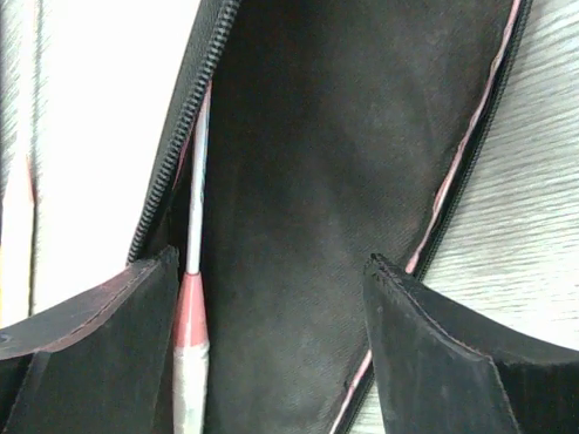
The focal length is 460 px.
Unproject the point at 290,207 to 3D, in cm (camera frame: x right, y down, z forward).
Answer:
(0.0, -0.5, 22.1)

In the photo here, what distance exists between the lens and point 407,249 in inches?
7.95

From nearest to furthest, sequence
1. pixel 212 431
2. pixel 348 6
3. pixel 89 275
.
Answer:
1. pixel 348 6
2. pixel 212 431
3. pixel 89 275

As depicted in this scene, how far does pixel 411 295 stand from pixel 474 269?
0.311 feet

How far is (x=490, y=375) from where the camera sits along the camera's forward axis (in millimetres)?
63

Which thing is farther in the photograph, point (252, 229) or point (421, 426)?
point (252, 229)

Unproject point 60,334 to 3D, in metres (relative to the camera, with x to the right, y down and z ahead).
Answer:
(-0.040, 0.020, 0.078)

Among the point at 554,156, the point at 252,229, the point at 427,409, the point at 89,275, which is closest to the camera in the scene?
the point at 427,409

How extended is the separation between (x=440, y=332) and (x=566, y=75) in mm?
120

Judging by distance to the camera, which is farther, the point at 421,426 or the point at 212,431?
the point at 212,431

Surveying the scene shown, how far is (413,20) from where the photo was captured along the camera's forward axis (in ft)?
0.576

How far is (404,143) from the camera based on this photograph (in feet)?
0.623

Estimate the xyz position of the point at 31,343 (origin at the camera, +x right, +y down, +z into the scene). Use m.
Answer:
(-0.042, 0.020, 0.073)

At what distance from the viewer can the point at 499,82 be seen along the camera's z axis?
0.168 m

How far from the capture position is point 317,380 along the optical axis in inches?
9.26

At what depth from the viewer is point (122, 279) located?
0.113 metres

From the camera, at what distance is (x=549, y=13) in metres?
0.156

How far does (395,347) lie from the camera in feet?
0.361

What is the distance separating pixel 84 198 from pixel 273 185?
0.685 ft

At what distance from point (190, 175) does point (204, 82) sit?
0.134 ft

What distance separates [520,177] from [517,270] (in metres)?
0.036

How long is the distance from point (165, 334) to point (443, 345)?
86 millimetres

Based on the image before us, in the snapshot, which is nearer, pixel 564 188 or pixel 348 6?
pixel 564 188
